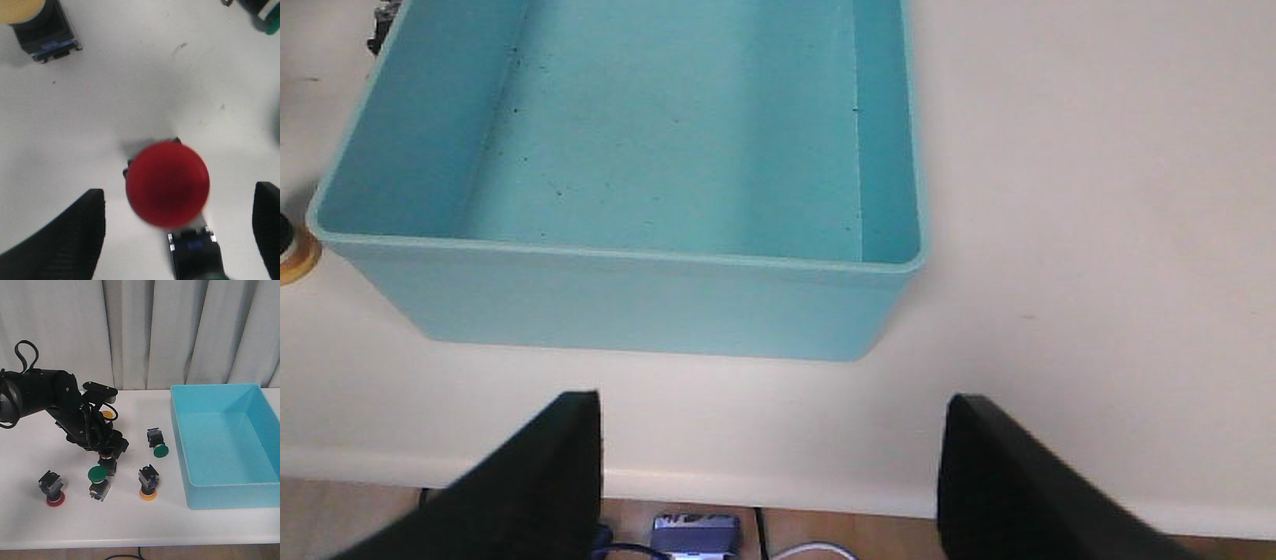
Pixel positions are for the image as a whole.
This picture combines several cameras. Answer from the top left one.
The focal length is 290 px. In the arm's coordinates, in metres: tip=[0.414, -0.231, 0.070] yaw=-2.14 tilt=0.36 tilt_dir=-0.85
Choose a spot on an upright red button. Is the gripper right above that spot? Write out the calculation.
Upright red button: pixel (166, 183)
Spot straight below the gripper: (177, 201)
Gap right in the image ≈ -0.005 m
Gap up in the image ≈ 0.008 m
Image right, in the arm's axes = (cos(yaw), sin(yaw)) = (cos(-2.14), sin(-2.14)) = (-0.539, -0.842)
Image up, in the arm's axes = (-sin(yaw), cos(yaw)) = (0.842, -0.539)
Move = gap right × image right + gap up × image up = -0.005 × (-0.539, -0.842) + 0.008 × (0.842, -0.539) = (0.009, 0.000) m
Goal = tip + move = (0.414, -0.231) + (0.009, 0.000) = (0.423, -0.231) m
Distance to move = √(0.009² + 0.000²) = 0.009 m
Lined up (within 0.02 m)? 0.009 < 0.02, so yes
